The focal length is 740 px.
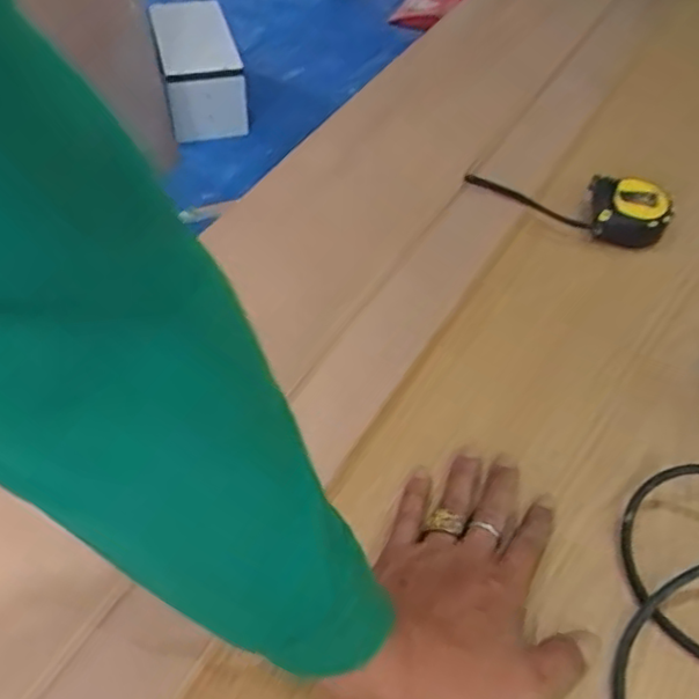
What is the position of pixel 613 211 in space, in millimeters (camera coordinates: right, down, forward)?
(243, -127, 683)

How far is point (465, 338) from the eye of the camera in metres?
0.630

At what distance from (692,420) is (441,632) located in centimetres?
28.1

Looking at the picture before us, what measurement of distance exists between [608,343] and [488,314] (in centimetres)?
10.3

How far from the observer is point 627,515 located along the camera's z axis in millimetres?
492

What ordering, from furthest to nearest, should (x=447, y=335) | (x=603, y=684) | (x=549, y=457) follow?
(x=447, y=335), (x=549, y=457), (x=603, y=684)

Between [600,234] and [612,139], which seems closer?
[600,234]

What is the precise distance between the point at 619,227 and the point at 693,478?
0.272m

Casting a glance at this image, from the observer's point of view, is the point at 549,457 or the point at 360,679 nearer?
the point at 360,679

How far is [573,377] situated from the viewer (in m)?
0.596

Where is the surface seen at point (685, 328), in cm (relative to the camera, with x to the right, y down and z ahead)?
(28.0, -1.8, 61.8)

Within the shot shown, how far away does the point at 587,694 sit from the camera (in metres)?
0.413

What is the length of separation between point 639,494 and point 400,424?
174 mm

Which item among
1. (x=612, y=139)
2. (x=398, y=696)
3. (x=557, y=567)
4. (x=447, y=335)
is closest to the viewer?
(x=398, y=696)

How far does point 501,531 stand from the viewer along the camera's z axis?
463mm

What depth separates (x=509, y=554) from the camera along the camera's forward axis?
0.449 m

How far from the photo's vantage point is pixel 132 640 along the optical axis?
0.412 meters

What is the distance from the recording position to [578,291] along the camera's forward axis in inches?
25.60

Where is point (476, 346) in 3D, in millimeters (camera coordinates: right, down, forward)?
(106, -2, 624)

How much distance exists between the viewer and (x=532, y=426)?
0.559 m

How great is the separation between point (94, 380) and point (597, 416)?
42.4 centimetres

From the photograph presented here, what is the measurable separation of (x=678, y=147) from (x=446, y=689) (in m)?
0.837
